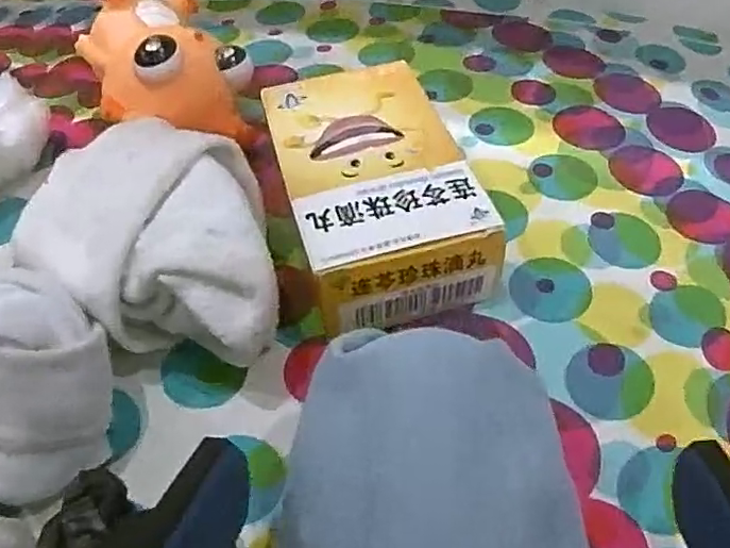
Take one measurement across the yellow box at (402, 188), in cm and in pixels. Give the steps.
Real span ≈ 5.0 cm
Endpoints: (294, 219), (470, 169)
Apparent span = sqrt((470 - 294)^2 + (219 - 169)^2) = 183 px
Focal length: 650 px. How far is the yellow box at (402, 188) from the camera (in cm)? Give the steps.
Depth = focal length * real span / apparent span = 650 * 5.0 / 183 = 17.8 cm
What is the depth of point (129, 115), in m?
0.191
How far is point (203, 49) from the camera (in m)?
0.204
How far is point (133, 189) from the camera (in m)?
0.146
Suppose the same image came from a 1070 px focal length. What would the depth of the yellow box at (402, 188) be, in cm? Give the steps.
Depth = focal length * real span / apparent span = 1070 * 5.0 / 183 = 29.2 cm
